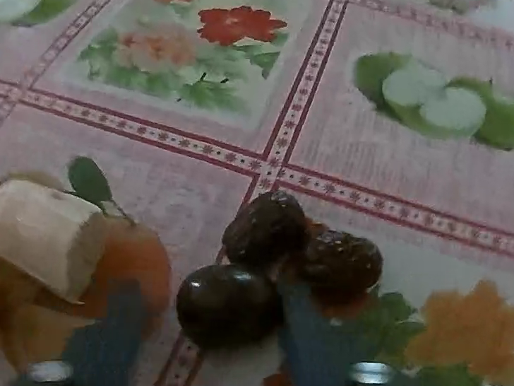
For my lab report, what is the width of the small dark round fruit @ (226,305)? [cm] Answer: 2.8 cm
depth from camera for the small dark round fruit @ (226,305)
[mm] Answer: 109 mm
